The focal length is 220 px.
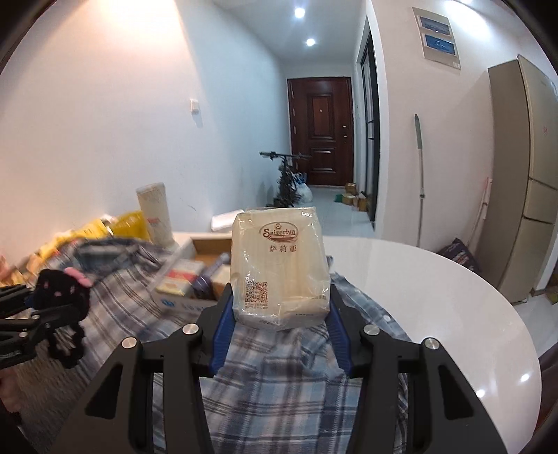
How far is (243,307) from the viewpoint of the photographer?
0.346 feet

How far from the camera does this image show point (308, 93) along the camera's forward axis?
10.958 ft

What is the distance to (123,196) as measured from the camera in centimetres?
78.0

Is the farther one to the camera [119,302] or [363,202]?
[363,202]

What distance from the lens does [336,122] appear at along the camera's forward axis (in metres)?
3.458

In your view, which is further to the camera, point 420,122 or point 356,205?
point 356,205

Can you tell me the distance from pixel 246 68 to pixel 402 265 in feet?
7.664

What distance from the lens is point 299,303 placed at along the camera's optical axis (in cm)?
10.3

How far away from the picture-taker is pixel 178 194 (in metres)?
1.172

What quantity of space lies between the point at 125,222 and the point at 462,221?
1971 millimetres

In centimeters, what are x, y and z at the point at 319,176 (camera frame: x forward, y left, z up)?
(396.8, -79.1, 109.0)

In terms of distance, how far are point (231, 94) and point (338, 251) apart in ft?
5.841

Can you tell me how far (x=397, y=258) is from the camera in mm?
417

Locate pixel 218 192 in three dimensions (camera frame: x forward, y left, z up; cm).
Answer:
(161.7, 46.3, 32.2)

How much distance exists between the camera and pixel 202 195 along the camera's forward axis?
140.9 centimetres

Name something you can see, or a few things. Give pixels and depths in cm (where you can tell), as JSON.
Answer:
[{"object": "round white table", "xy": [436, 299], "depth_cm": 28.8}, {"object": "fridge", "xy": [523, 182]}, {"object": "blue plaid cloth", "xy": [279, 378], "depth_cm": 19.7}, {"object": "cardboard box", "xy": [194, 282], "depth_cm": 29.9}, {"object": "tall white tube", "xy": [155, 216], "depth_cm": 48.4}]

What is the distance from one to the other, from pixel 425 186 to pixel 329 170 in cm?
282.8

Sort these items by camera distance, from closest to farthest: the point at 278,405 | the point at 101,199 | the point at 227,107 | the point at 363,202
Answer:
the point at 278,405 < the point at 101,199 < the point at 227,107 < the point at 363,202
